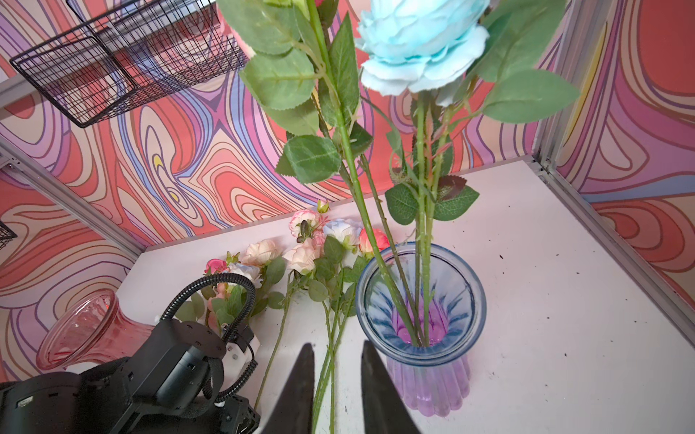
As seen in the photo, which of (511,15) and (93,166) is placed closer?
(511,15)

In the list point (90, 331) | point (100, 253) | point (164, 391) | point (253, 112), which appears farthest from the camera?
point (100, 253)

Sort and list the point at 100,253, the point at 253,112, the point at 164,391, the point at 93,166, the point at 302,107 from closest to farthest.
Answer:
the point at 302,107
the point at 164,391
the point at 253,112
the point at 93,166
the point at 100,253

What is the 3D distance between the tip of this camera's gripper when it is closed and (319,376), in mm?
343

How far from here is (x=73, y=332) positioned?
340 mm

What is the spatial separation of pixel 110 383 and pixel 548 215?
645 millimetres

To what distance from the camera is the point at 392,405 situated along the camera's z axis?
6.3 cm

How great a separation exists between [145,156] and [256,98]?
2.040 ft

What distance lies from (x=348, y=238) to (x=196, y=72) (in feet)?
1.437

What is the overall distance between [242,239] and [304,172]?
1.855 ft

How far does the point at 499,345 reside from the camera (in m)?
0.338

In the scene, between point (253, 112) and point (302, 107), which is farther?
point (253, 112)

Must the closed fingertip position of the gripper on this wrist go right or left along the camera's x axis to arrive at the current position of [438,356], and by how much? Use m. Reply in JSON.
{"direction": "right", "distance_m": 0.075}

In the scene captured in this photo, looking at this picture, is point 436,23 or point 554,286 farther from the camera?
point 554,286

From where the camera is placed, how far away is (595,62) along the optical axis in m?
0.405

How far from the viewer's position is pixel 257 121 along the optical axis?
0.549m

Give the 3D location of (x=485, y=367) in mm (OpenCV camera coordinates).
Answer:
(206, 192, 328)

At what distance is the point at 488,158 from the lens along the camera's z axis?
579mm

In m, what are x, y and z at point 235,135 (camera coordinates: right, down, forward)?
(-0.231, -0.179, 0.571)

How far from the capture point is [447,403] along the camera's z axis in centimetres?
27.1

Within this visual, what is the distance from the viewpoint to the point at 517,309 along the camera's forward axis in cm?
36.0

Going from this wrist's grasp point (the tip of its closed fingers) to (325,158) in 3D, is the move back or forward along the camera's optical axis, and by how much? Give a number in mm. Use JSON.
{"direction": "forward", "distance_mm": 79}

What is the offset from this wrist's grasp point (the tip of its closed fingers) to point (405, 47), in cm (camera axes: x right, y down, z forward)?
(3.6, -12.8, 2.4)

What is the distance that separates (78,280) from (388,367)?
2.849 feet

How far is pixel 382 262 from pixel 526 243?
34.8cm

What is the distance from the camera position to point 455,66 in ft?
0.378

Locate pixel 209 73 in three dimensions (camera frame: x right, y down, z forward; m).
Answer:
(-0.248, -0.267, 0.486)
